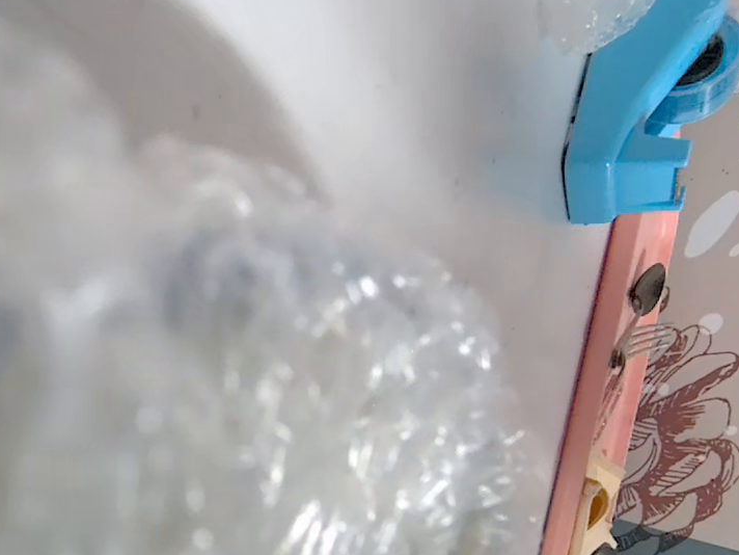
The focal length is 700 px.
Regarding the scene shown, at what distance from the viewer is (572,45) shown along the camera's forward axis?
0.889 feet

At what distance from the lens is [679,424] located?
2.487ft

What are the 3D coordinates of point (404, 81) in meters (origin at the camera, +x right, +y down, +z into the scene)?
(0.005, -0.037, 0.160)

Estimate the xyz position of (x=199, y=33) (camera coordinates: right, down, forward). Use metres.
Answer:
(-0.022, -0.028, 0.092)

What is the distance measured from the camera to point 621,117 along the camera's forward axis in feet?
1.07

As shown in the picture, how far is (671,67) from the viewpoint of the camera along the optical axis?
33.1 centimetres

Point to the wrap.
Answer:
(289, 494)

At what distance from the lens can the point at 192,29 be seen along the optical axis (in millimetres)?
91

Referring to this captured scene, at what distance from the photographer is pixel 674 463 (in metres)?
0.75

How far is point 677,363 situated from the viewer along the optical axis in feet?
2.54

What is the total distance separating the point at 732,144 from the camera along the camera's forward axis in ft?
2.69
